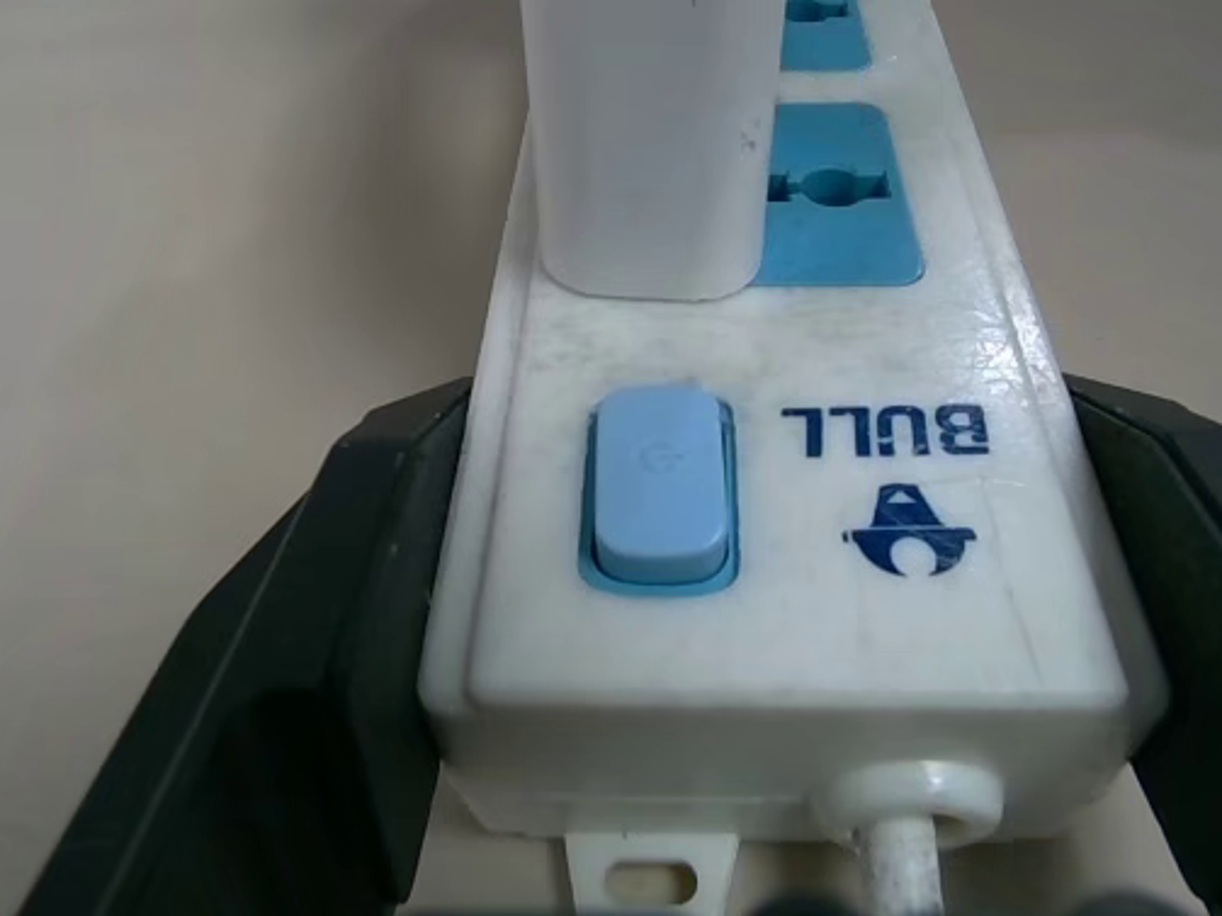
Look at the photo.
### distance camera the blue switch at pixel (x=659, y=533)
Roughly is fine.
0.08 meters

